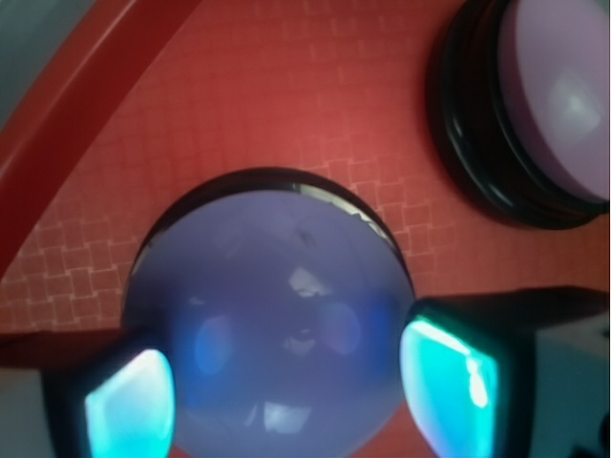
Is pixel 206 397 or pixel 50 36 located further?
pixel 50 36

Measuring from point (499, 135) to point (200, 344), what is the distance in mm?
94

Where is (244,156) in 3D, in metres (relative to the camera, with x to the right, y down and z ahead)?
(-0.015, -0.025, 0.102)

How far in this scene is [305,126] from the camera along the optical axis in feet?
0.335

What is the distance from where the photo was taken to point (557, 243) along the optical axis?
0.108m

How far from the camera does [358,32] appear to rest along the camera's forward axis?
10.2 centimetres

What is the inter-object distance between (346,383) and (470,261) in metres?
0.066

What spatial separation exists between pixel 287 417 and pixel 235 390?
14 mm

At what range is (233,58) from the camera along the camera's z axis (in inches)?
3.95

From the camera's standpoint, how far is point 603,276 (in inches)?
4.36

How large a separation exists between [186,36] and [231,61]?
1.7 centimetres

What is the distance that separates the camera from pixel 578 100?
2.87 inches

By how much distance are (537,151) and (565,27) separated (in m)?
0.034

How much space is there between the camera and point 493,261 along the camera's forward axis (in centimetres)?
10.7

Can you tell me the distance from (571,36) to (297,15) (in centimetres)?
8.0

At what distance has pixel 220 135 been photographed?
0.331 ft

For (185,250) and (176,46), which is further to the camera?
(176,46)

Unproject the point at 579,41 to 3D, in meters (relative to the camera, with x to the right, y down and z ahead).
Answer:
(0.076, -0.051, 0.071)

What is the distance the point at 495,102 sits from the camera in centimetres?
8.1

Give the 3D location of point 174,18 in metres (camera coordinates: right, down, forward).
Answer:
(-0.037, -0.068, 0.095)

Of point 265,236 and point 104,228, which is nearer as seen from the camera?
point 265,236
